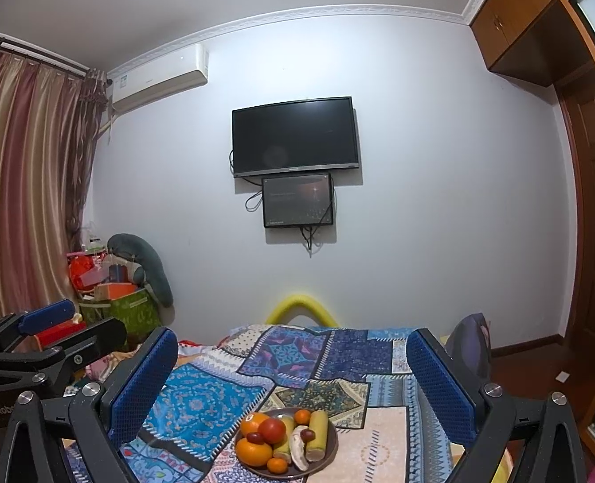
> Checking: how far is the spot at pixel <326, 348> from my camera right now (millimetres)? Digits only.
794
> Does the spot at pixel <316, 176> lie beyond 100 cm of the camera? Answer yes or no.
yes
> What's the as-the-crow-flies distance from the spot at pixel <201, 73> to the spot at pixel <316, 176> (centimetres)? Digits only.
105.7
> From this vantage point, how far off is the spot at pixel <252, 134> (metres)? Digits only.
1.504
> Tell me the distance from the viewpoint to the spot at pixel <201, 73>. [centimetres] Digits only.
149.3
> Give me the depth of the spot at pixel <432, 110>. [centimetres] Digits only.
139.0
